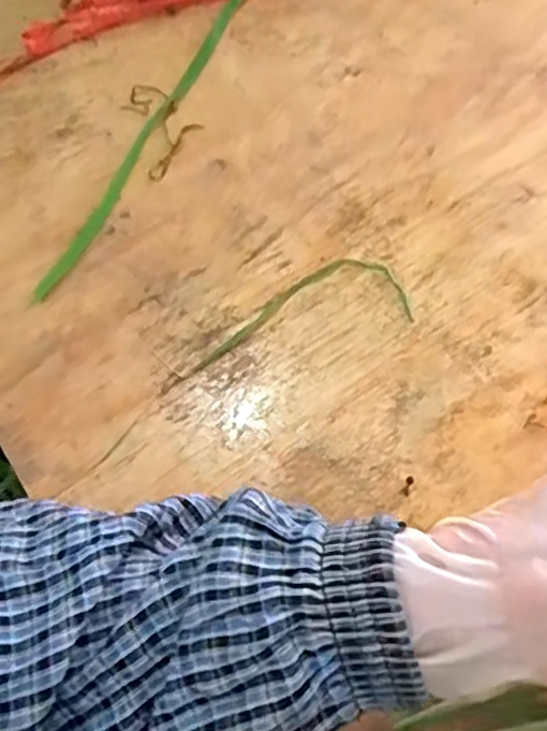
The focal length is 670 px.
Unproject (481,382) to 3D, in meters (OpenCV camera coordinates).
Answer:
(0.097, 0.008, 0.316)

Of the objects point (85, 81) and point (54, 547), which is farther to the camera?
point (85, 81)

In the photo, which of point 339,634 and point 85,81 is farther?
point 85,81

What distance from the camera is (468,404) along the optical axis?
0.31 meters

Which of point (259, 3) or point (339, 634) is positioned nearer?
point (339, 634)

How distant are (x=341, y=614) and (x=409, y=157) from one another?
0.27m

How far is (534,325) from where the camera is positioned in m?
0.33

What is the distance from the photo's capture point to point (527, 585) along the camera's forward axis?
0.18 m

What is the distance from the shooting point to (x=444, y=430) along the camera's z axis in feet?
1.01

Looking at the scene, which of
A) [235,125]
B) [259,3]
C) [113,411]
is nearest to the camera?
[113,411]

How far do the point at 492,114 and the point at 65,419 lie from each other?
0.29 metres

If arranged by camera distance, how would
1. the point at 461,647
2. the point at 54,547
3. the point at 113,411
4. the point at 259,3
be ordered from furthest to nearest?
1. the point at 259,3
2. the point at 113,411
3. the point at 54,547
4. the point at 461,647

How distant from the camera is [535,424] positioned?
1.006 ft

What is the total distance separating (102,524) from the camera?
21.9cm

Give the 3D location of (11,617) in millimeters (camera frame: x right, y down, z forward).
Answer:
(-79, 76, 203)

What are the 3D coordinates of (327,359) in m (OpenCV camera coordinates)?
(0.026, -0.003, 0.324)

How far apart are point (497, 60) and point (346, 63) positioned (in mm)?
91

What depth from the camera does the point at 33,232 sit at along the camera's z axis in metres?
0.35

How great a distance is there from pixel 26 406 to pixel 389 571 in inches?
7.99

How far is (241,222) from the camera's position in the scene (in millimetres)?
359

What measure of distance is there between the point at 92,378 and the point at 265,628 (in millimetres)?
176

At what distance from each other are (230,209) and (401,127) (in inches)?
4.46

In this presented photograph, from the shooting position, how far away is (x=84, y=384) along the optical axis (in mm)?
320
